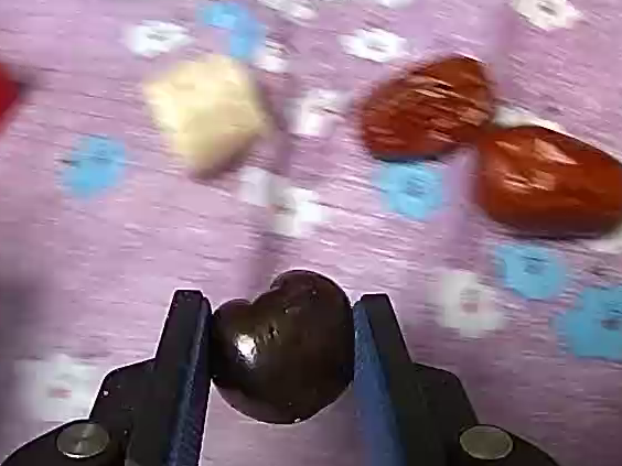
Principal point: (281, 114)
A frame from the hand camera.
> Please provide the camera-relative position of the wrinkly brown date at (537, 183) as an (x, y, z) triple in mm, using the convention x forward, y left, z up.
(165, -68, -12)
